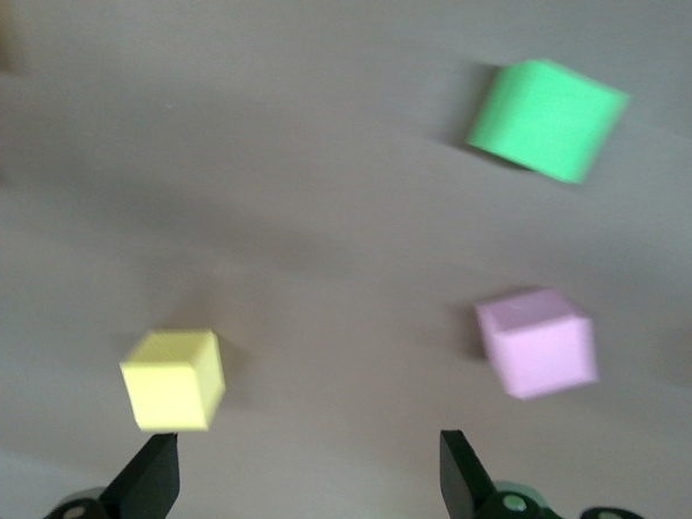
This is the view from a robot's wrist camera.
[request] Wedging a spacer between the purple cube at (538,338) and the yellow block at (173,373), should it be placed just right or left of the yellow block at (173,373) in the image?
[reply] right
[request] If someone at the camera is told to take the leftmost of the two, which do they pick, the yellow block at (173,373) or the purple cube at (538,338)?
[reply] the yellow block
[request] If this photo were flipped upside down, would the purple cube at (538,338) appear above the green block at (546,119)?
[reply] yes
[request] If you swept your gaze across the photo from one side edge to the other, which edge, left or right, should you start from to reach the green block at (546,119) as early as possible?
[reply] right
